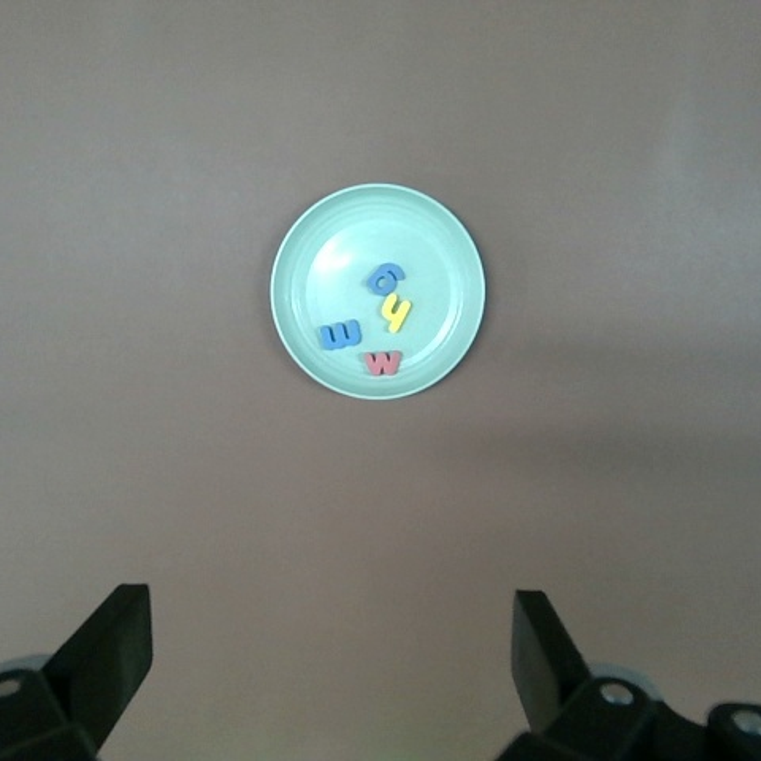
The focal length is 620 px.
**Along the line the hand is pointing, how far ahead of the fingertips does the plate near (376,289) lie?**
0.432 m

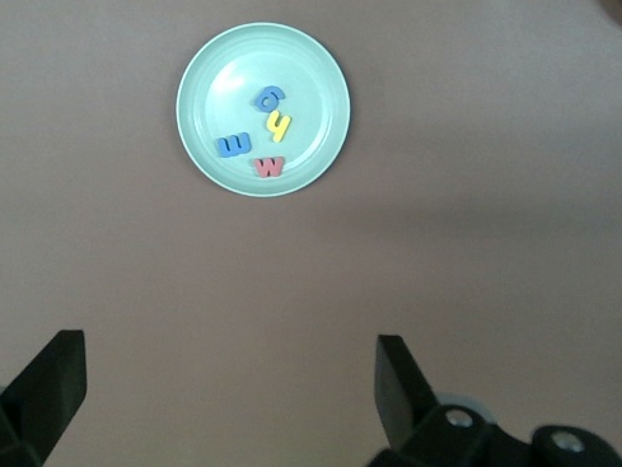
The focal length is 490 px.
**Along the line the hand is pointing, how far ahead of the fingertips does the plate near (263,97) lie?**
0.424 m

